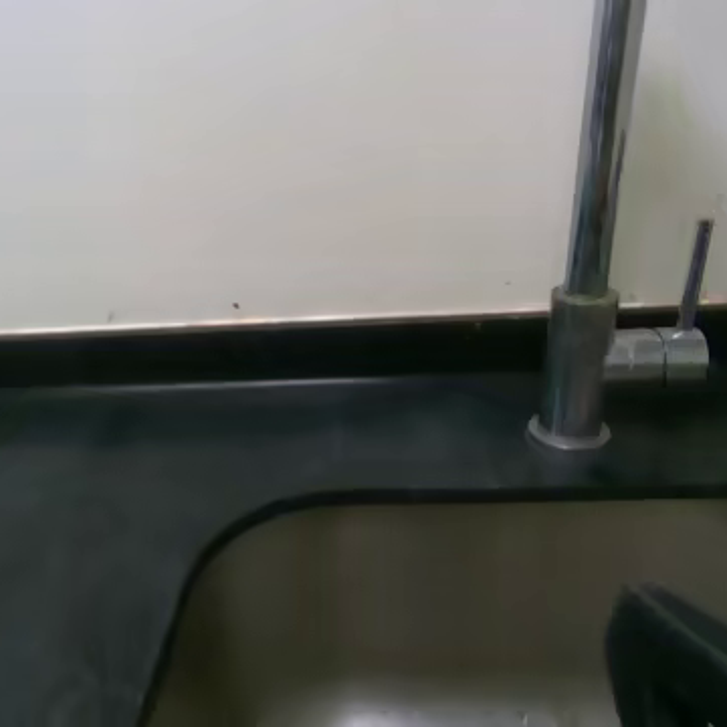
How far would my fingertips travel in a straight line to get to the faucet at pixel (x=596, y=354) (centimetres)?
28.6cm.
